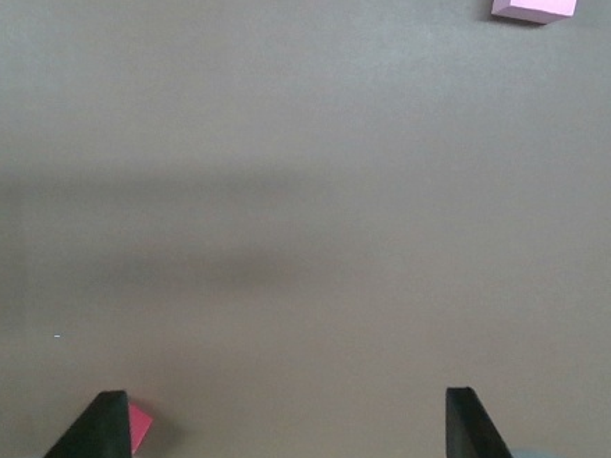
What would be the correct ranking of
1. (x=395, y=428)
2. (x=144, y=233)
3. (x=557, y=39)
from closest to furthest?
(x=557, y=39) < (x=144, y=233) < (x=395, y=428)

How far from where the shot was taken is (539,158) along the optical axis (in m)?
0.551

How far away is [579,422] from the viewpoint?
2.036ft

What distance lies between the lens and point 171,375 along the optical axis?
633 millimetres

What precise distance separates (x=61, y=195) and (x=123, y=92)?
132 mm

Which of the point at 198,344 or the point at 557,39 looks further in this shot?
the point at 198,344

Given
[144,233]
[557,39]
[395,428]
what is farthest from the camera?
[395,428]

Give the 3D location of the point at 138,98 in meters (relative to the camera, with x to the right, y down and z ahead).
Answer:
(-0.173, -0.137, 0.559)

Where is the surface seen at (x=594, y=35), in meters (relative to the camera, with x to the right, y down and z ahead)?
(0.291, -0.195, 0.518)

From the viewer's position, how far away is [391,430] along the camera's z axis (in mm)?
636

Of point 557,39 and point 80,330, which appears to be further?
point 80,330

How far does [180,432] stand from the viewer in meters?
0.650

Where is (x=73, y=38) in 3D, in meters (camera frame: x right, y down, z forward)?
(-0.238, -0.196, 0.548)

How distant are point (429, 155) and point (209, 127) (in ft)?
0.760

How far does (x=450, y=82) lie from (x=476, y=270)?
204 millimetres

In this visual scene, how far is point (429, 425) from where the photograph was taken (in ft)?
2.072

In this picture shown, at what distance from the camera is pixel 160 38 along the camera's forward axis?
543mm

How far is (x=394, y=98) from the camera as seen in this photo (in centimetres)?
54.5

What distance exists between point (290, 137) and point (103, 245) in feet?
0.781

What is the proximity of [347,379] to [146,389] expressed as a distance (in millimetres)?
232

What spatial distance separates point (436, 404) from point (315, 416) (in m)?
0.140

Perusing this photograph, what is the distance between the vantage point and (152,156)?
57.3 centimetres
